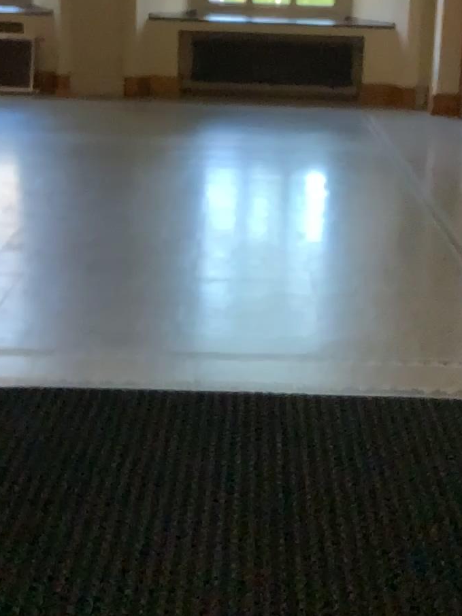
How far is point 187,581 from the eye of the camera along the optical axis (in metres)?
2.77

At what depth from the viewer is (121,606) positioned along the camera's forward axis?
2670 millimetres

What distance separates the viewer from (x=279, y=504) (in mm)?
3143

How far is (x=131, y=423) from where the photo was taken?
3.66 metres

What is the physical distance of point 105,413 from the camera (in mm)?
3746

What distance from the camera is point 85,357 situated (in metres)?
4.22

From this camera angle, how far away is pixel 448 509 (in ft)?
10.3

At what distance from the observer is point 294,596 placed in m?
2.71

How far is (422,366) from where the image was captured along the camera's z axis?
13.8 ft
